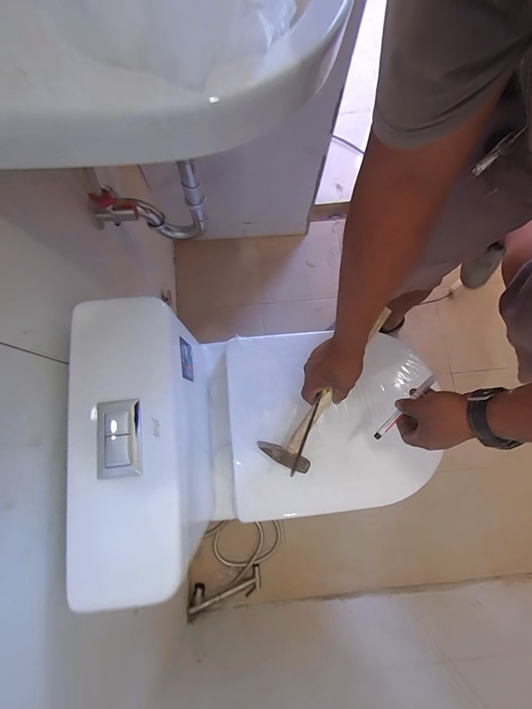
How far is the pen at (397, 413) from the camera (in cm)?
47.8
